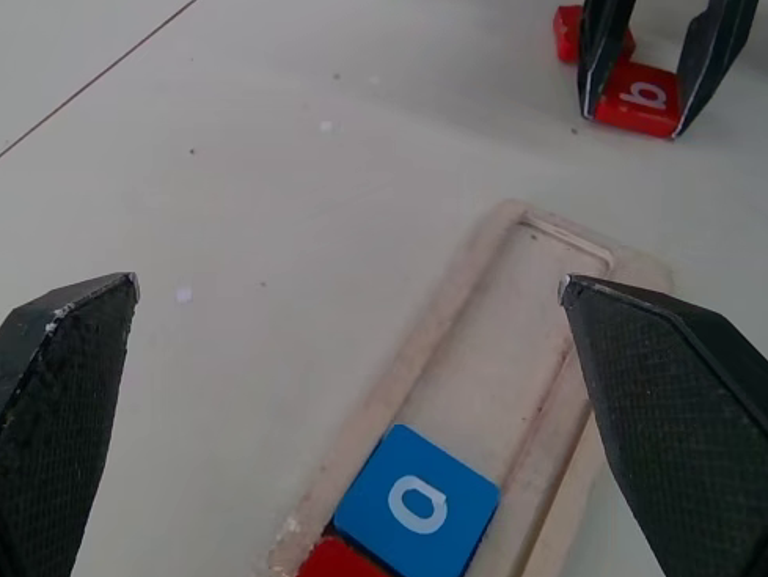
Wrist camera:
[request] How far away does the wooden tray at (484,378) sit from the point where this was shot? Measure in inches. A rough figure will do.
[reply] 7
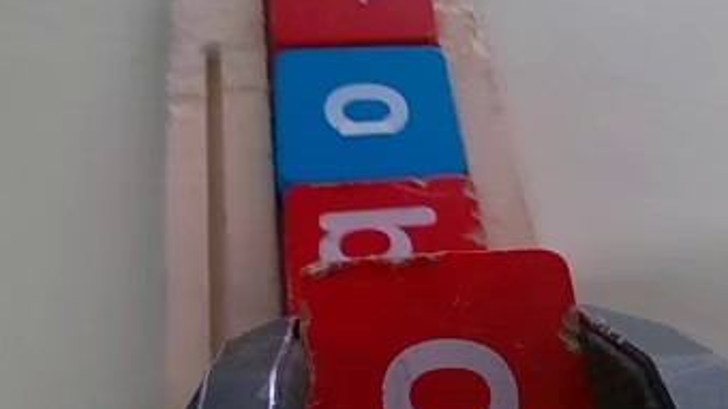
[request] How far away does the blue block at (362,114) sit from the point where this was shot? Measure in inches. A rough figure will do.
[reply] 6
